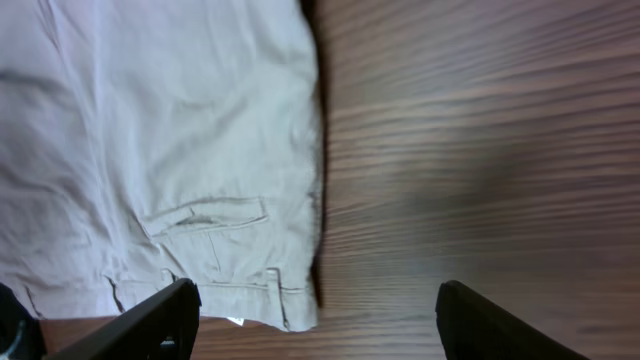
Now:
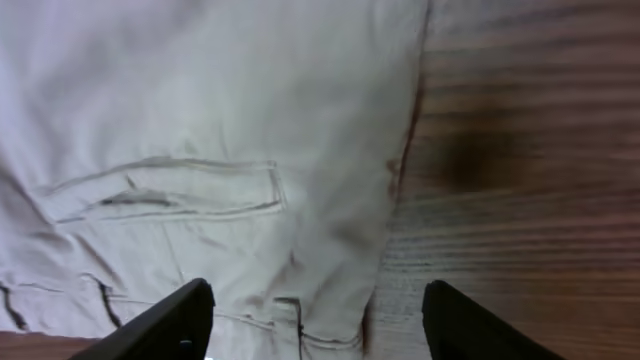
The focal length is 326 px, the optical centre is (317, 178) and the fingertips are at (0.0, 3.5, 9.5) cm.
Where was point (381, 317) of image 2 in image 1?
[327, 280]
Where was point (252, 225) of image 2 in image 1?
[253, 230]
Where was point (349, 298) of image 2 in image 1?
[301, 264]
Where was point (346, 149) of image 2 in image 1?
[290, 188]
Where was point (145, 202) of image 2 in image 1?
[199, 222]
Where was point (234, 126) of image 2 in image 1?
[243, 179]
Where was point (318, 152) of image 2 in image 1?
[280, 190]
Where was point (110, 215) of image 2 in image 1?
[181, 230]
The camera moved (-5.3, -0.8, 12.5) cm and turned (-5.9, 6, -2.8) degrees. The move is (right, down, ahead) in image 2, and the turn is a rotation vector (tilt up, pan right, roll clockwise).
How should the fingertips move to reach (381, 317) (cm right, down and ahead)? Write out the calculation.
Same point in image 1: (327, 280)
Lens distortion: small
With the camera's turn undone = (327, 280) rotated by (5.9, -6, 2.8) degrees = (289, 244)
Shift in x = 289 - 381 = -92 px
Pixels from centre = 289 - 317 = -28 px
Depth = (focal length * move right - pixels from centre * move ahead) / shift = (326 * (-5.3) - (-28) * 12.5) / (-92) = (-1727.8 - (-350)) / (-92) = -1377.8 / (-92) = 15.0 cm
Right of the camera = (x - centre x) * depth / focal length = (381 - 317) * 15.0 / 326 = 2.9 cm
Down from the camera = (y - centre y) * depth / focal length = (317 - 178) * 15.0 / 326 = 6.4 cm
From the fingertips = (right, down, depth) - fingertips = (2.9, 6.4, 15.0) - (0.0, 3.5, 9.5) = (2.9, 2.9, 5.5) cm
Would the fingertips close on that exact spot? no
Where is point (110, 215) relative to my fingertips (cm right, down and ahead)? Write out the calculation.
Same point in image 1: (181, 230)
Lens distortion: small
With the camera's turn undone = (181, 230) rotated by (5.9, -6, 2.8) degrees = (139, 190)
Shift in x = 139 - 110 = 29 px
Pixels from centre = 139 - 317 = -178 px
Depth = (focal length * move right - pixels from centre * move ahead) / shift = (326 * (-5.3) - (-178) * 12.5) / 29 = (-1727.8 - (-2225)) / 29 = 497.2 / 29 = 17.1 cm
Right of the camera = (x - centre x) * depth / focal length = (110 - 317) * 17.1 / 326 = -10.9 cm
Down from the camera = (y - centre y) * depth / focal length = (215 - 178) * 17.1 / 326 = 1.9 cm
From the fingertips = (right, down, depth) - fingertips = (-10.9, 1.9, 17.1) - (0.0, 3.5, 9.5) = (-10.9, -1.6, 7.6) cm
Would the fingertips close on that exact spot? no
